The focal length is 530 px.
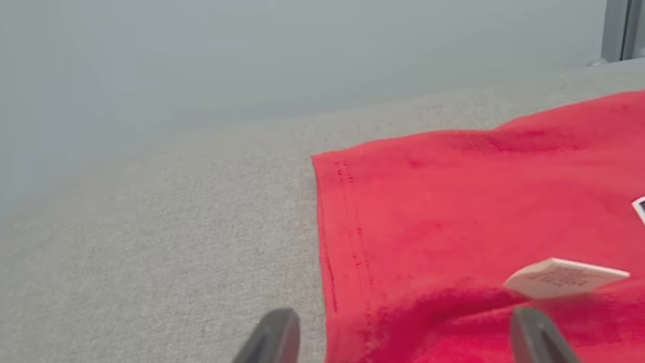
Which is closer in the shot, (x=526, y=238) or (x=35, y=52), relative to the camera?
(x=526, y=238)

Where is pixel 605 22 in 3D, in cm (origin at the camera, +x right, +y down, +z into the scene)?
(36.5, -20.9, 66.8)

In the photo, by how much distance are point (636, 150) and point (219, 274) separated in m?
0.223

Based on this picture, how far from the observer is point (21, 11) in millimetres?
671

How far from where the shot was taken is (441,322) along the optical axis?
170 millimetres

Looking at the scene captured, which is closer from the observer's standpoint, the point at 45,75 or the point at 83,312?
the point at 83,312

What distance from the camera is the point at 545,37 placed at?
67.6 centimetres

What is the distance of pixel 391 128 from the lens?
0.376 metres

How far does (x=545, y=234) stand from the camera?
0.744 ft

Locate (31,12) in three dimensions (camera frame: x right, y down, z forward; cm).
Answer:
(-31.8, -18.5, 67.3)

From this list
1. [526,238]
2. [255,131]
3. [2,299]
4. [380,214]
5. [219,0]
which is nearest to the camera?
[526,238]

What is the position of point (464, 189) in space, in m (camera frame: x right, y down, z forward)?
(0.073, 0.004, 0.270)

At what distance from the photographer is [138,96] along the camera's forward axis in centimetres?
73.1

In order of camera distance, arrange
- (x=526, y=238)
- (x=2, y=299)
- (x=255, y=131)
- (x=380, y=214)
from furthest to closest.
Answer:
(x=255, y=131) > (x=2, y=299) > (x=380, y=214) > (x=526, y=238)

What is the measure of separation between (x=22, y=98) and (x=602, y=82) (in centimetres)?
67.3

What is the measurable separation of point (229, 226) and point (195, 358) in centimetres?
9.4

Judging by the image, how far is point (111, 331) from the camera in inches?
10.24

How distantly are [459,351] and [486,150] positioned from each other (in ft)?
0.504

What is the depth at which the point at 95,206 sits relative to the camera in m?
0.382

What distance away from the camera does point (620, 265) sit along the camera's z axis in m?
0.200

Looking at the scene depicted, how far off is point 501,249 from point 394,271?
49mm

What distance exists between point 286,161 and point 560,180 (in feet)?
0.593

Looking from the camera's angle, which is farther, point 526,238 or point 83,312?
point 83,312
